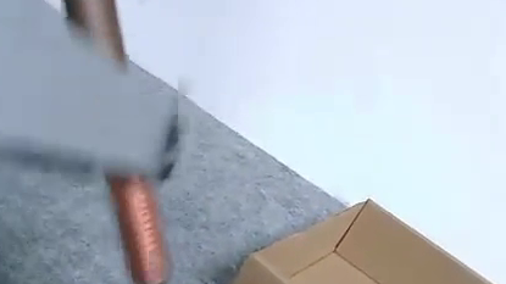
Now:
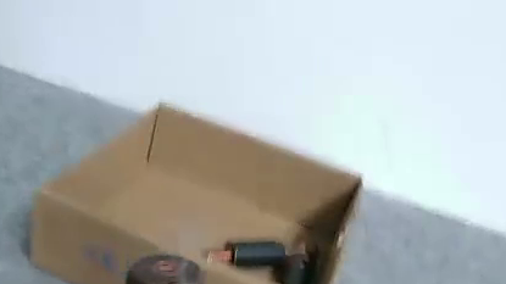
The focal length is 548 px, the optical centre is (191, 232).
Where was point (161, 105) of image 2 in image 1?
[368, 202]
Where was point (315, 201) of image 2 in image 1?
out of view
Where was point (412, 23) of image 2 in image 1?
out of view
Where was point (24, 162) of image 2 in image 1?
[223, 218]
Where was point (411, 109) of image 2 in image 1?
out of view
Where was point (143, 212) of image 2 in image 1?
out of view
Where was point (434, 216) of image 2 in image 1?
out of view
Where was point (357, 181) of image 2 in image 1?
out of view
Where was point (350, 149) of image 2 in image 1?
out of view
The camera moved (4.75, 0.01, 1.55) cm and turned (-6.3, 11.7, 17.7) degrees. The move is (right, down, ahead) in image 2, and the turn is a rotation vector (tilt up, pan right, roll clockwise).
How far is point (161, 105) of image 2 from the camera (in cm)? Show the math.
Same point in image 1: (368, 202)
Lens distortion: small
Without the rotation = (368, 202) rotated by (6.3, -11.7, -17.7) degrees = (228, 110)
Parallax in x = 228 - 161 = 67 px
Pixels from centre = 228 - 191 = 37 px
Depth = (focal length * move right - pixels from centre * move ahead) / parallax = (548 * 4.75 - 37 * 1.55) / 67 = (2603 - 57.35) / 67 = 2545.65 / 67 = 38.0 cm
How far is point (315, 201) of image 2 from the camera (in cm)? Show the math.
Same point in image 1: out of view, so can't triangulate
Depth by eye ~ 37.9 cm
